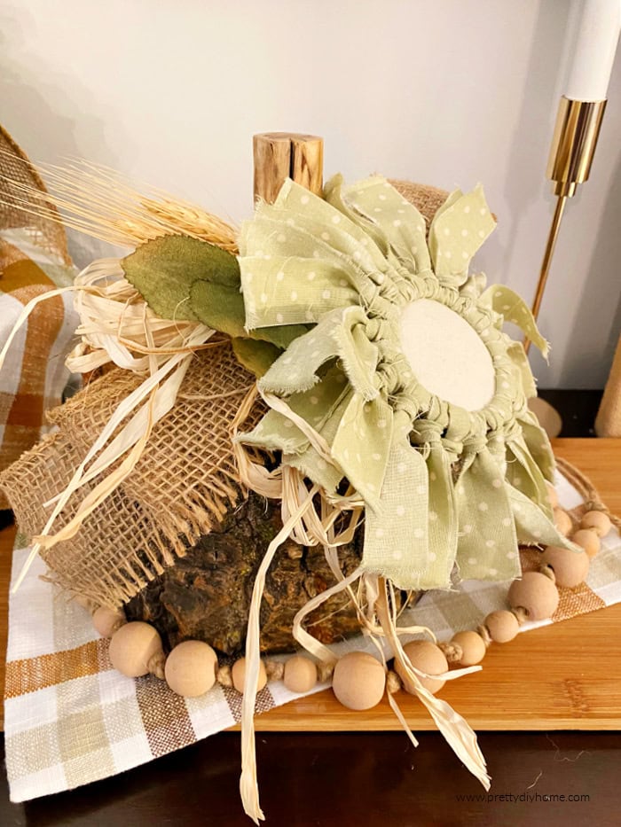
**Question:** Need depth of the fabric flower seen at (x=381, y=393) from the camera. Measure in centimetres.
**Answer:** 38.3

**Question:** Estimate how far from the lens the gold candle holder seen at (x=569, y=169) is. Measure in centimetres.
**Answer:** 54.5

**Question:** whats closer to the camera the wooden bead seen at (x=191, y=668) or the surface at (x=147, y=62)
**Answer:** wooden bead seen at (x=191, y=668)

